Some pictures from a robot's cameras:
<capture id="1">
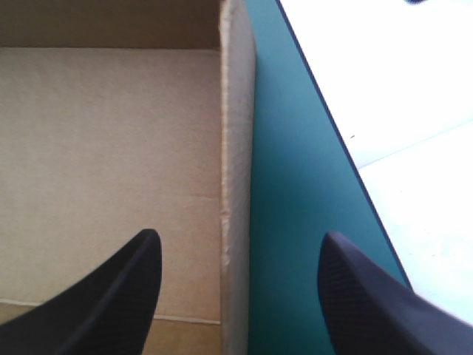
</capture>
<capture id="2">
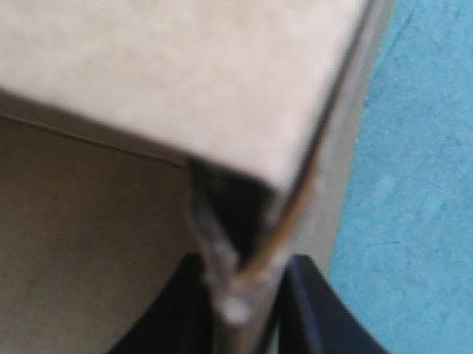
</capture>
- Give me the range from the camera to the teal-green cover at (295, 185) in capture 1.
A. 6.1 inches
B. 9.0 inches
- B
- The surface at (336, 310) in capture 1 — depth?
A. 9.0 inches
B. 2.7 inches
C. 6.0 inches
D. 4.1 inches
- D
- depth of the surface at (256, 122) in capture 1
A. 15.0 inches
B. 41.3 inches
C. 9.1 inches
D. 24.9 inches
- C
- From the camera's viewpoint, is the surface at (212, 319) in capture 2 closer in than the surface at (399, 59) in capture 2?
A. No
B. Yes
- B
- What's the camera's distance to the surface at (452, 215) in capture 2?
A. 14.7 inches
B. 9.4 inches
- B
